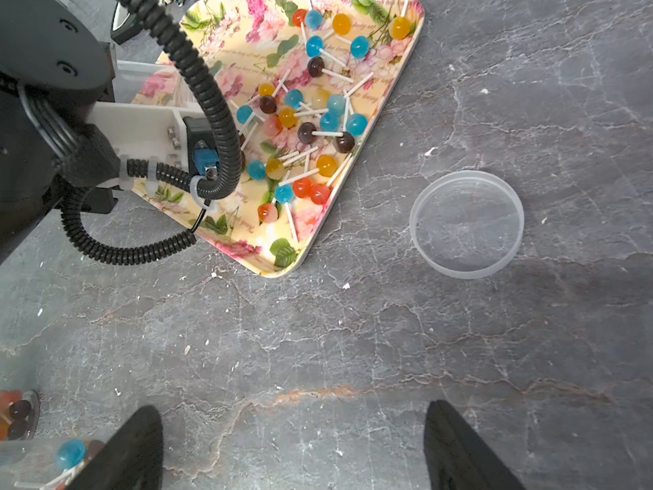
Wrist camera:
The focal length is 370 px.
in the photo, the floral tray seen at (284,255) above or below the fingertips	above
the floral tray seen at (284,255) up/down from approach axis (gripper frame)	down 1.8 inches
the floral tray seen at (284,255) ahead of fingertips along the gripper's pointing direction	6.4 inches
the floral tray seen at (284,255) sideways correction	left 0.2 inches
